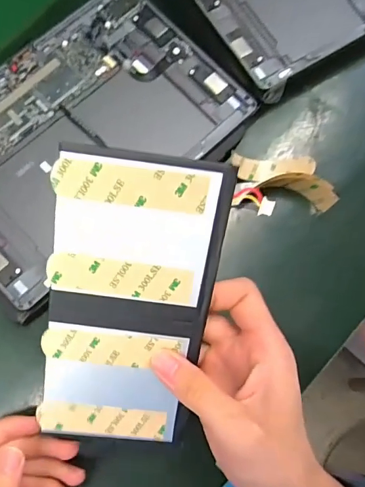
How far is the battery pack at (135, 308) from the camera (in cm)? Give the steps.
Opposite edges: (148, 153), (116, 439)
Actual span: about 16.2 cm
Apparent span = sqrt((148 - 116)^2 + (439 - 153)^2) = 288 px
Focal length: about 420 px
Depth = focal length * actual span / apparent span = 420 * 16.2 / 288 = 23.6 cm
